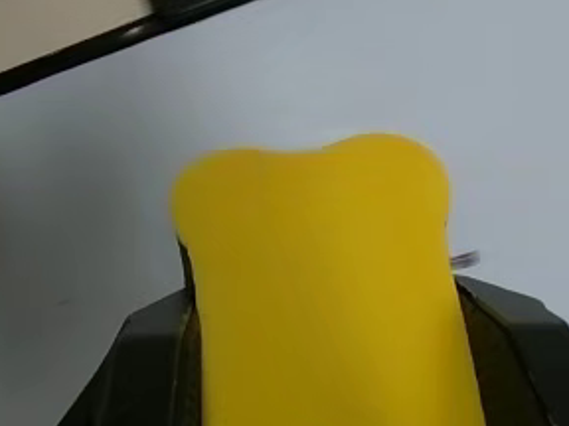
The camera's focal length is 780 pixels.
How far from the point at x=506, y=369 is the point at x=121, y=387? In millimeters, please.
approx. 38 millimeters
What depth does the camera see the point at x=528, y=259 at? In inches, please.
approx. 4.4 inches
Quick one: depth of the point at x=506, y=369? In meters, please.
approx. 0.079 meters
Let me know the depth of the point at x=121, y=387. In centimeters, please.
approx. 7.4 centimeters
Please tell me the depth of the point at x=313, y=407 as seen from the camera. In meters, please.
approx. 0.081 meters
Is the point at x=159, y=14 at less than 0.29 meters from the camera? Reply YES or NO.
YES
